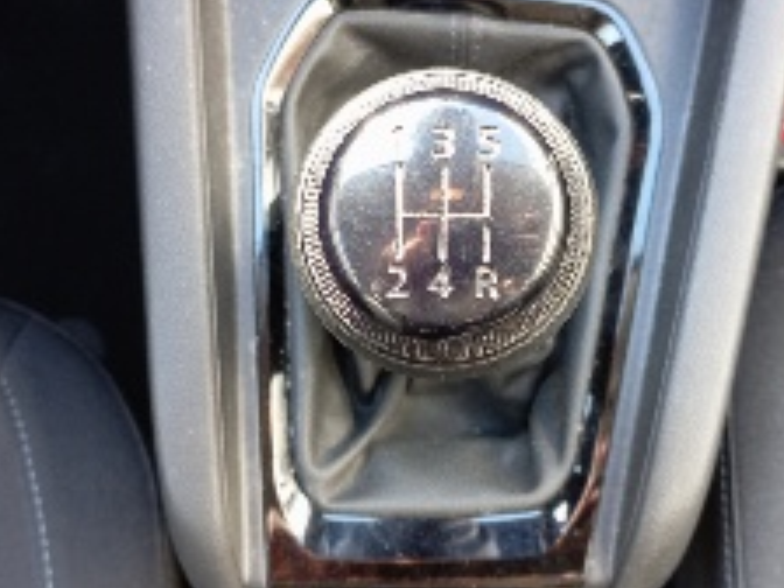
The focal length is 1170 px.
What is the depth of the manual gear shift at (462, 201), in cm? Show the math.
Edge pixels: (444, 67), (444, 373)
Actual size ~ 6.6 cm
Apparent size = 373 - 67 = 306 px
Depth = focal length * actual size / apparent size = 1170 * 6.6 / 306 = 25.2 cm
